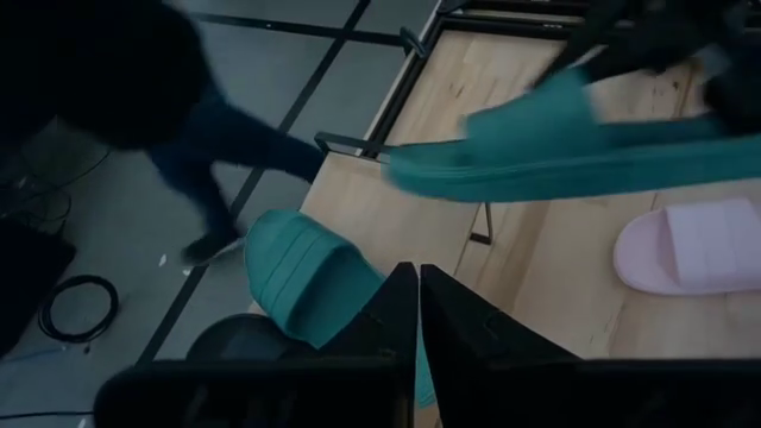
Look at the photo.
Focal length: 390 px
If you compare the pink slide located at <687, 247> and the teal green rubber slide located at <315, 281>, the one nearest the gripper jaws is the teal green rubber slide.
